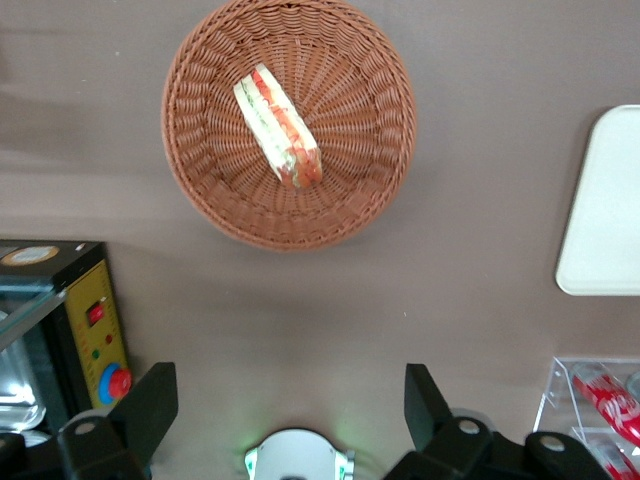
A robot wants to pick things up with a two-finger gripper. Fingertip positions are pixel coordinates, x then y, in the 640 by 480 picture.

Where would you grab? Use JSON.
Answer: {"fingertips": [[264, 172], [321, 126]]}

